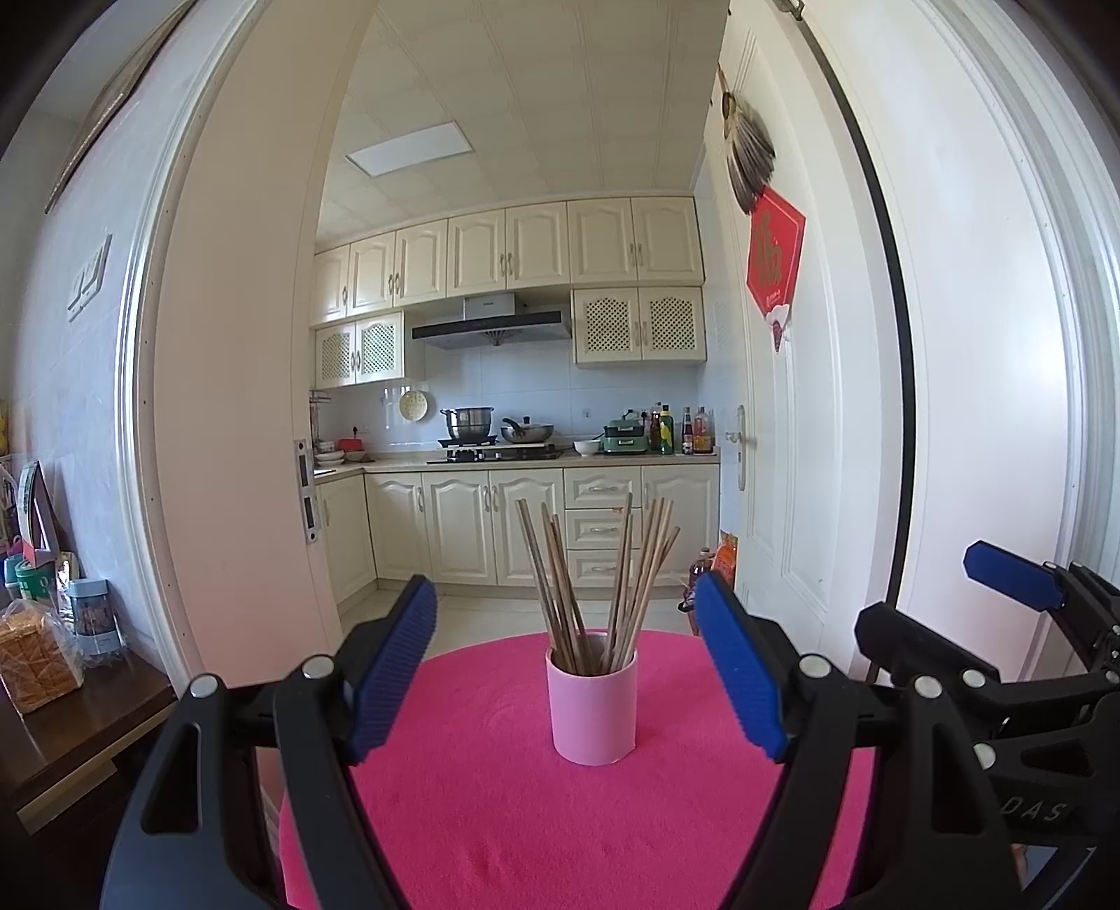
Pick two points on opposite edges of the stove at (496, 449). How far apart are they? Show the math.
Physical size ≈ 68.1 cm
Endpoints: (444, 451), (557, 447)
Size in the image = √((557 − 444)² + (451 − 447)²) = 113 px
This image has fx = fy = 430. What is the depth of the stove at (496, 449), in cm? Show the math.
Distance from the camera = focal length × physical size ÷ size in the image = 430 × 68.1 ÷ 113 = 259.1 cm
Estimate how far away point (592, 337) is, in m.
2.383
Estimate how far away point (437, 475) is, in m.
2.360
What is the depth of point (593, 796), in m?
0.288
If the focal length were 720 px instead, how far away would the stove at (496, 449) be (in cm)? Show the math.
Distance from the camera = focal length × physical size ÷ size in the image = 720 × 68.1 ÷ 113 = 433.9 cm
